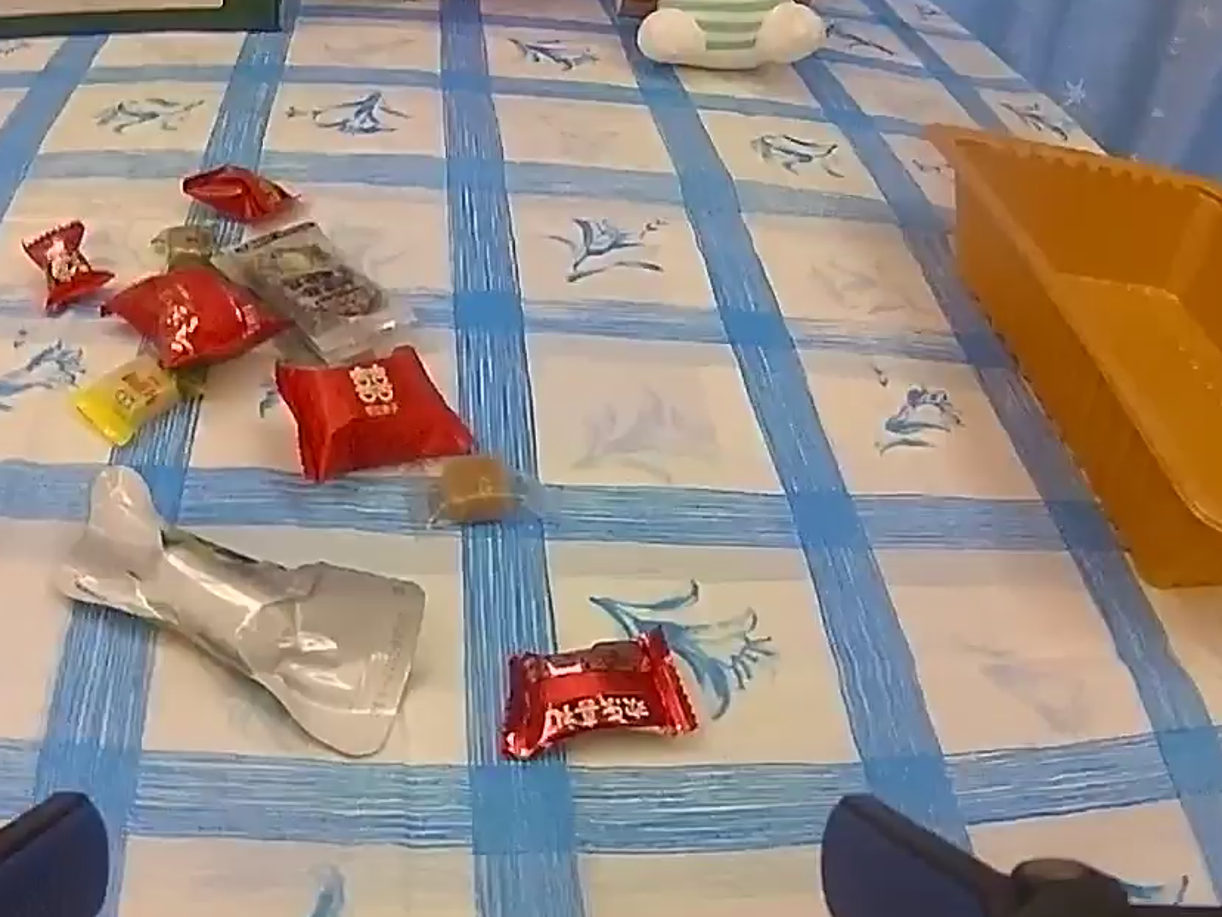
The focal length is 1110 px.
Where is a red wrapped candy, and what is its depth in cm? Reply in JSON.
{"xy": [596, 697], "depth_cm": 30.5}
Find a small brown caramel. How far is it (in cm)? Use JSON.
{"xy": [471, 490], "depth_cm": 35.8}
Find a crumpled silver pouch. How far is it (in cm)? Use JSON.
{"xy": [261, 623], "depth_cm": 30.6}
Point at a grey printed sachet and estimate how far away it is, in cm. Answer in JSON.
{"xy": [301, 284], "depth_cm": 41.4}
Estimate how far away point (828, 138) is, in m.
0.592
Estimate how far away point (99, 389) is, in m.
0.384
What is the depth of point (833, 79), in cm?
66.2
